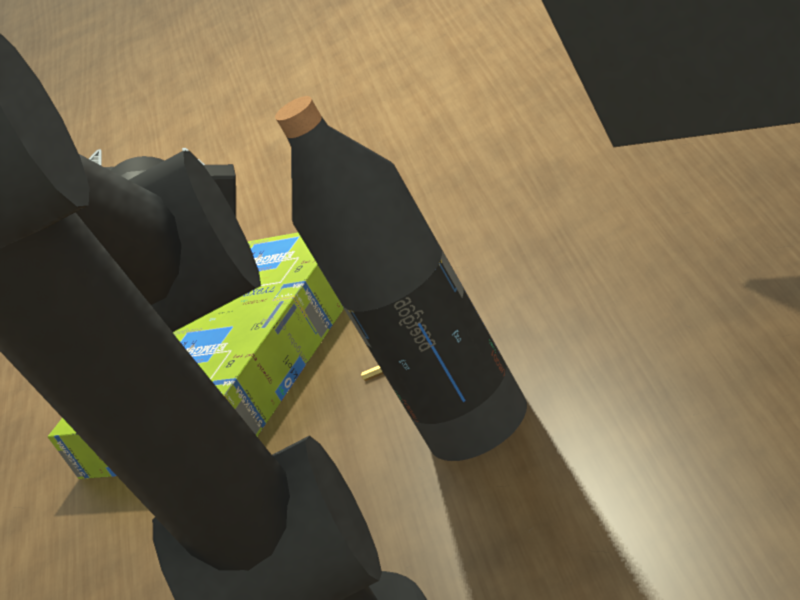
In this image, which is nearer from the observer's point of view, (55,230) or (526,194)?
(55,230)

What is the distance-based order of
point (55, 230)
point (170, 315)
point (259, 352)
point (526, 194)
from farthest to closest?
point (526, 194)
point (259, 352)
point (170, 315)
point (55, 230)

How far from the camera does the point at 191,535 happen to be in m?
1.083

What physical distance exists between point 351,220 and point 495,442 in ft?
0.744

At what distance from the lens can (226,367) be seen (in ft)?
5.138

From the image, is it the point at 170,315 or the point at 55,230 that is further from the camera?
the point at 170,315

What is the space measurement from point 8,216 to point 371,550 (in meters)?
0.412

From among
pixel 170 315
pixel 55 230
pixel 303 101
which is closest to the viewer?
pixel 55 230

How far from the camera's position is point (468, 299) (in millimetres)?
1345

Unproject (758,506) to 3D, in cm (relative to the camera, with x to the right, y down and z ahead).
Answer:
(24.0, 13.8, 116.5)

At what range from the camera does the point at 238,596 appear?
1115mm

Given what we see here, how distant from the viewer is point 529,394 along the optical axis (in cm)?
140.4

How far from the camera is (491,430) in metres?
1.360

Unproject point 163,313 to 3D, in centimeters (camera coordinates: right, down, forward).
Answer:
(-15.7, 0.9, 115.2)

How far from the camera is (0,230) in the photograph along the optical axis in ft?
2.870

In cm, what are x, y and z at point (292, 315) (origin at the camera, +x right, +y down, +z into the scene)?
(-10.0, 1.4, 161.2)

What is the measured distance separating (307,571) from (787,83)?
1.711 ft

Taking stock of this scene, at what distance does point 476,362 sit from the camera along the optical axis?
1340 mm

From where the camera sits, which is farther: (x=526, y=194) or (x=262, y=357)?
(x=526, y=194)

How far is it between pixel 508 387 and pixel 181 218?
1.149 ft

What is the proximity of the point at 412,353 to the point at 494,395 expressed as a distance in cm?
8.0

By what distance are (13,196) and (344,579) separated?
383 millimetres

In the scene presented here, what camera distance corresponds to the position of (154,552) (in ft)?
4.856
